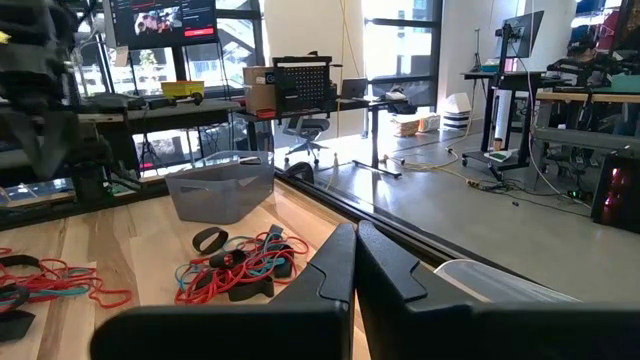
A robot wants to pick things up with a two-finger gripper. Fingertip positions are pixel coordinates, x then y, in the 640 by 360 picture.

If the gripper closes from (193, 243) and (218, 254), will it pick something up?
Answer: Yes

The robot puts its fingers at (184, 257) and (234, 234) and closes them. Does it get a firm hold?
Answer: Yes

